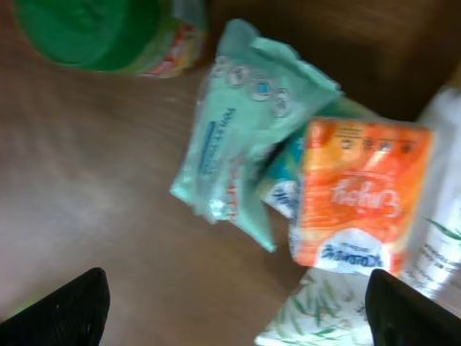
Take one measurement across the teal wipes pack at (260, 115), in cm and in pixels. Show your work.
Actual size ≈ 10.8 cm
Opposite edges: (209, 220), (293, 51)
Size in pixels = √((293 - 209)² + (220 - 51)²) = 189 px
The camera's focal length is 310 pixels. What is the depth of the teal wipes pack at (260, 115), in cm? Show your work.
Depth = focal length × actual size / size in pixels = 310 × 10.8 / 189 = 17.7 cm
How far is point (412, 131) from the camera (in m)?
0.13
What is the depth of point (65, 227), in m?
0.29
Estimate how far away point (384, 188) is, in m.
0.14
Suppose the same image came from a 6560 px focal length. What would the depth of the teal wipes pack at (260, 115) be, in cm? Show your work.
Depth = focal length × actual size / size in pixels = 6560 × 10.8 / 189 = 374.9 cm
